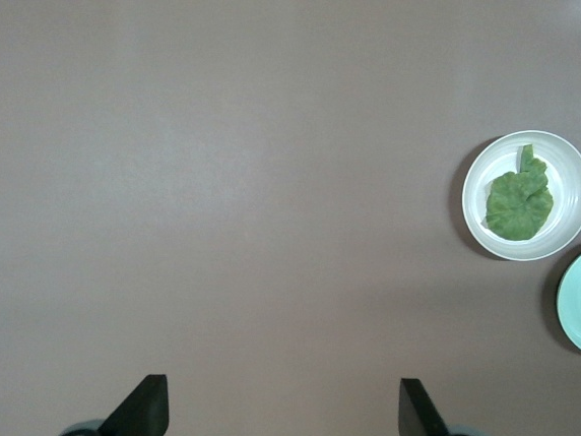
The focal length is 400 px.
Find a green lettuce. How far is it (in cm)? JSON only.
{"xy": [519, 202], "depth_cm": 60.8}
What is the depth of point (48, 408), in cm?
67.6
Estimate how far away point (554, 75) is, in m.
0.60
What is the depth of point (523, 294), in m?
0.64
